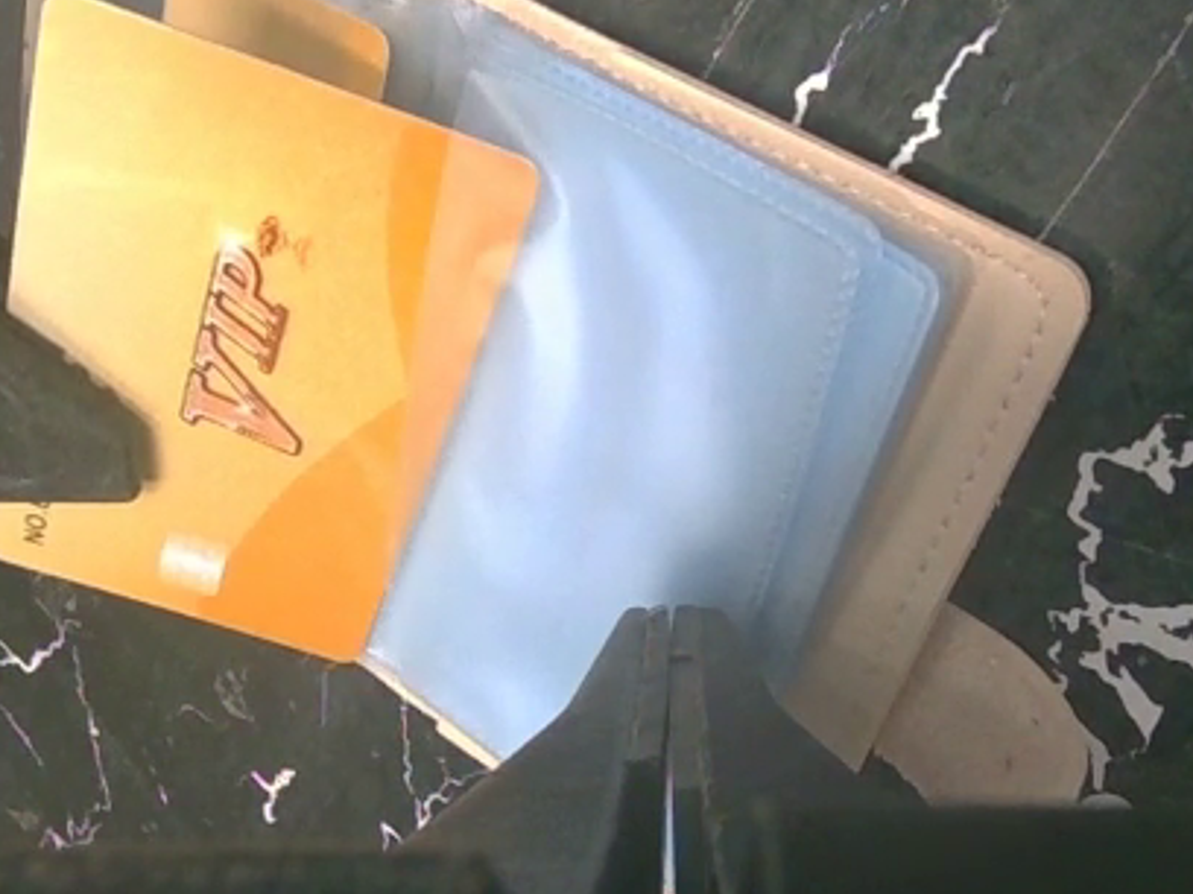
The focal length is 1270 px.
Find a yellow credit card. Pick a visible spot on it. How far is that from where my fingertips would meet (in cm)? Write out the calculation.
Where the fingertips would meet: at (622, 619), depth ≈ 14.9 cm
Yellow credit card: at (270, 229), depth ≈ 14.5 cm
Forward = object depth - fingertip depth = 14.5 - 14.9 = -0.4 cm
Right of the fingertips ≈ -4.0 cm
Down from the fingertips ≈ -4.5 cm
Straight-line distance = sqrt(forward^2 + right^2 + down^2) = sqrt((-0.4)^2 + (-4.0)^2 + (-4.5)^2) = 6.0 cm
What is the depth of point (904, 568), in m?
0.140
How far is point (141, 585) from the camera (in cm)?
17.2
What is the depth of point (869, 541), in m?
0.140
